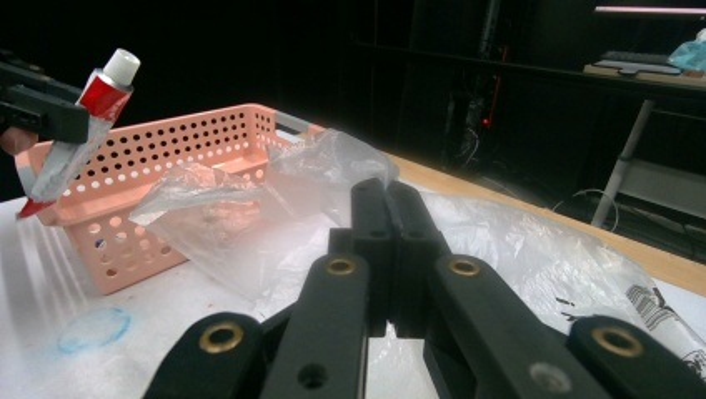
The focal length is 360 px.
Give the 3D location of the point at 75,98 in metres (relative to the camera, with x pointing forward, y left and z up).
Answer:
(0.243, 0.187, 0.069)

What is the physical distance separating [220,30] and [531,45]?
141.9cm

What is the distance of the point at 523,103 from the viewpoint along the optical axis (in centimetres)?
177.7

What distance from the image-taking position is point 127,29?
1.008 m

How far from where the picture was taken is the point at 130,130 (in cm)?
44.7

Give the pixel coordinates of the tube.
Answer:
[102, 98]

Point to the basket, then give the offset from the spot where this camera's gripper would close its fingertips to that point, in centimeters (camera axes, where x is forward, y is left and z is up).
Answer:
(169, 140), offset (37.1, 25.4, 8.9)

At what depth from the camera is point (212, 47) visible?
1212 millimetres

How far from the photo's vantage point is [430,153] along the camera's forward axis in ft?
5.593

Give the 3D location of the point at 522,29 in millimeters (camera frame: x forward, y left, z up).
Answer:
(1735, -825, 831)

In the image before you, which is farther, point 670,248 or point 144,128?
point 670,248

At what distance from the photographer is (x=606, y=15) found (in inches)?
48.65

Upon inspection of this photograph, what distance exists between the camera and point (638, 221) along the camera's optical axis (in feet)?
5.343

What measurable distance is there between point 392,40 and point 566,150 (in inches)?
36.90

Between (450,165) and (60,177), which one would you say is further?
(450,165)

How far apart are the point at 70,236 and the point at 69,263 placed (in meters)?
0.098

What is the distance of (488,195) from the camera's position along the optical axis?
498 mm

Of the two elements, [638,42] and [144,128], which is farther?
[638,42]

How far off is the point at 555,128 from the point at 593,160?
0.745ft
